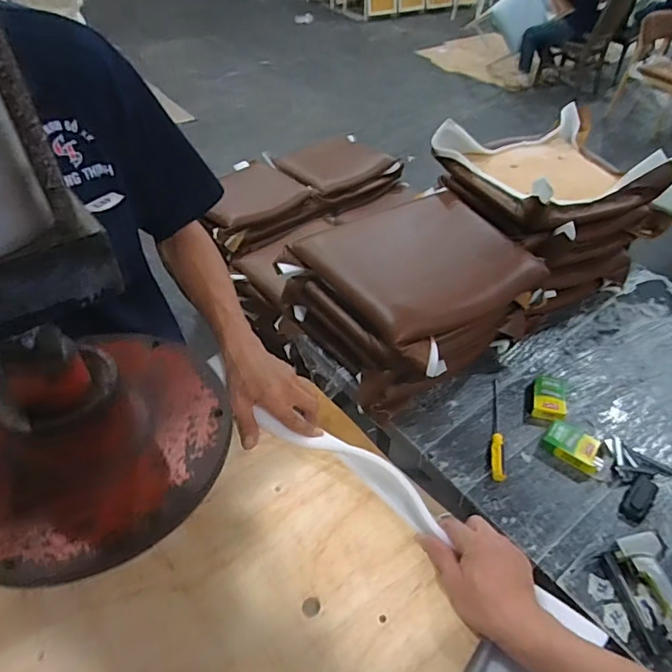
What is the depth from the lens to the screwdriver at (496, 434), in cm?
117.8
